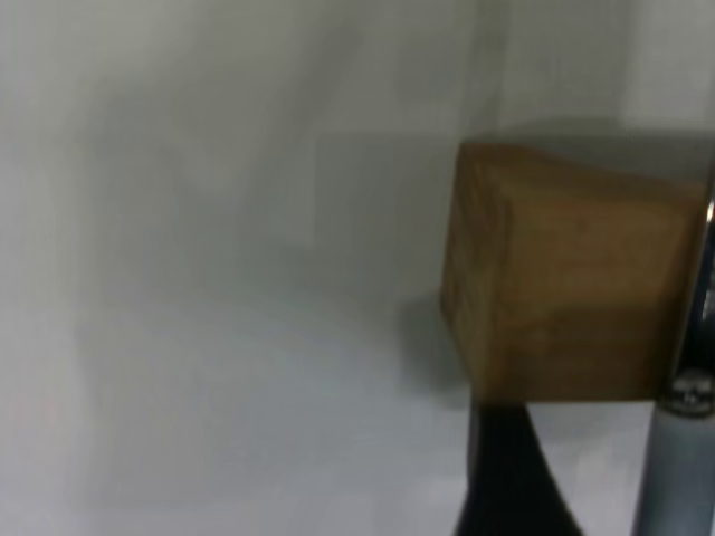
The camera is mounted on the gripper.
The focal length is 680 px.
The wooden block near x=570, y=256 is roughly 4.0 cm across.
The range from the camera to the wooden block near x=570, y=256 is 9.5 cm.
